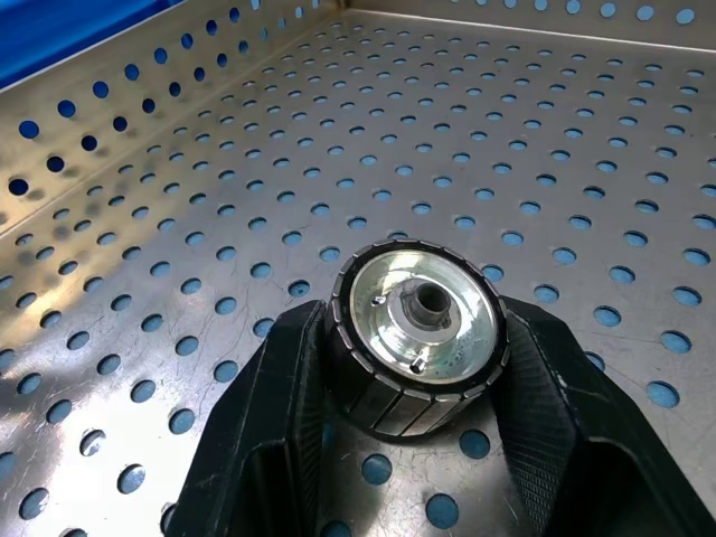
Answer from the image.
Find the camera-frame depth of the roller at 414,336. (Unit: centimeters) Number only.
8.1

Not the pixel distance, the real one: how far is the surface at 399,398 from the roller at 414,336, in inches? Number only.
0.5

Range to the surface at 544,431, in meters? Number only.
0.068

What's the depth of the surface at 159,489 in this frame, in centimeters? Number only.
9.2

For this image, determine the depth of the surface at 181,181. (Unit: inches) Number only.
6.5

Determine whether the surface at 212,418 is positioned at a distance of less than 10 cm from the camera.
Yes.

